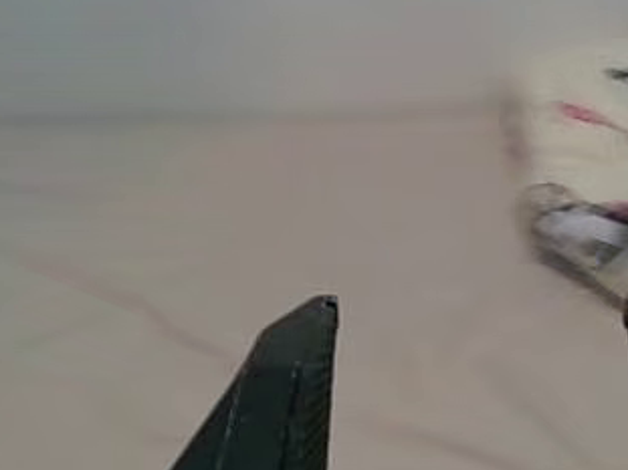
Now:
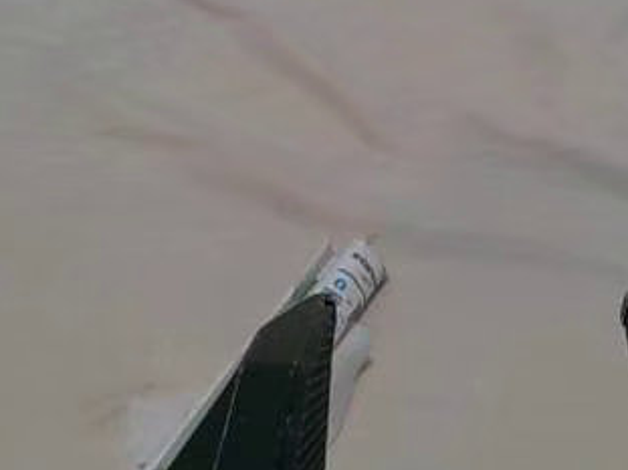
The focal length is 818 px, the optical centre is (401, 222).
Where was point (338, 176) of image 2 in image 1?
hidden
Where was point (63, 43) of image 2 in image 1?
[96, 372]
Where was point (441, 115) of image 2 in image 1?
[341, 410]
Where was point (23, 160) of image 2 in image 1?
[85, 455]
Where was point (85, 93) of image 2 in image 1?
[118, 407]
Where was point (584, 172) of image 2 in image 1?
[423, 439]
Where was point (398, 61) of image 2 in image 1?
hidden
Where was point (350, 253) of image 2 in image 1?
out of view
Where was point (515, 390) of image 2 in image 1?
out of view
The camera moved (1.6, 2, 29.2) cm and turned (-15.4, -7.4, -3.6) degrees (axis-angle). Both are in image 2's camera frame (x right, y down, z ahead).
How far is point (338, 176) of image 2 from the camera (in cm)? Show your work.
Match in image 1: hidden, so can't triangulate
Depth ~ 36.2 cm
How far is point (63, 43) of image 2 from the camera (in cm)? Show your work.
Match in image 1: (96, 372)
Lens distortion: small
Without the rotation = (96, 372) rotated by (15.4, 7.4, 3.6) degrees = (213, 133)
Shift in x = 213 - 63 = 150 px
Pixels from centre = 213 - 401 = -188 px
Depth = (focal length * move right - pixels from centre * move ahead) / shift = (818 * 1.6 - (-188) * 29.2) / 150 = (1308.8 - (-5489.6)) / 150 = 6798.4 / 150 = 45.3 cm
